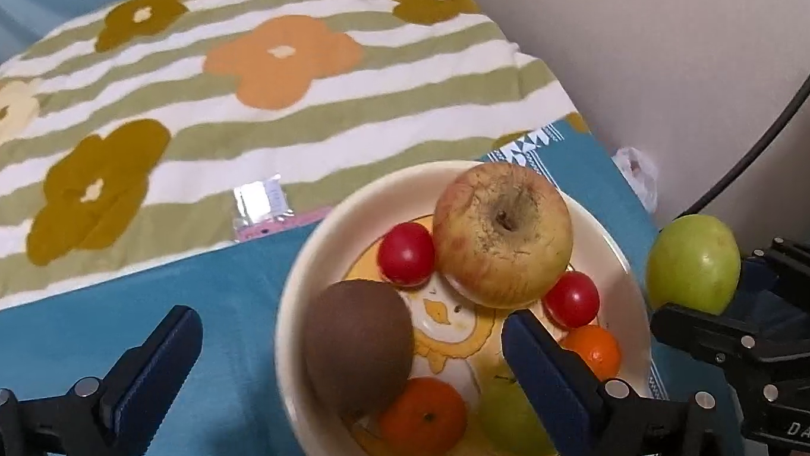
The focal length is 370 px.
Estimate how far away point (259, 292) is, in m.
0.20
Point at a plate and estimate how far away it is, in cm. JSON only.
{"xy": [291, 377], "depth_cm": 13.8}
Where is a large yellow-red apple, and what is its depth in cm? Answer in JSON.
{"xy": [502, 234], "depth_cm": 14.6}
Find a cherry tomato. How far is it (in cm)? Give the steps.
Position in the image: (405, 253)
Edges: (406, 222), (406, 288)
Span in the image = 288 - 222 = 66 px
True span ≈ 3.4 cm
Depth = focal length * true span / span in the image = 370 * 3.4 / 66 = 19.1 cm
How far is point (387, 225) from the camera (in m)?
0.20
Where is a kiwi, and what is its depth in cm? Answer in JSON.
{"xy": [357, 345], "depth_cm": 13.9}
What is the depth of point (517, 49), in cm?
63.2
